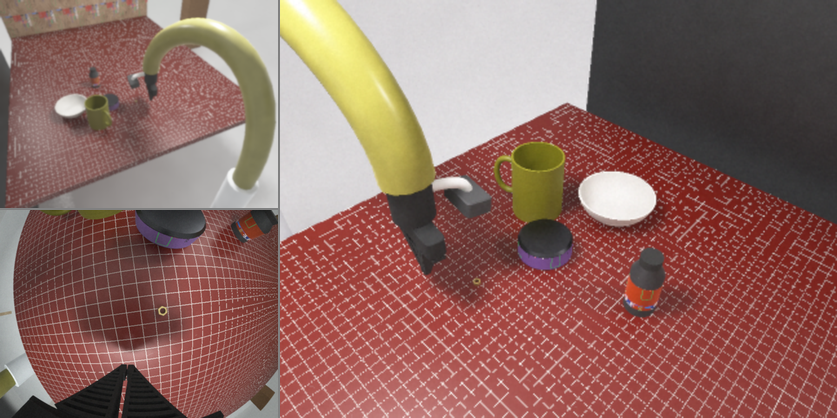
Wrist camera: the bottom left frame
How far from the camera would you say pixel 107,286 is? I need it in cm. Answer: Depth: 11.9 centimetres.
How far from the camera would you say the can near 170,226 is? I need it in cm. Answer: Depth: 7.7 centimetres.
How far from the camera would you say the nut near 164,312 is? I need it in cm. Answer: Depth: 12.1 centimetres.
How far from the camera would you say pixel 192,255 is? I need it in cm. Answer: Depth: 11.5 centimetres.
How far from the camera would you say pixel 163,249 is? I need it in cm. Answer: Depth: 11.3 centimetres.
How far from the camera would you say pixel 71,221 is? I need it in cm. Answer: Depth: 10.1 centimetres.
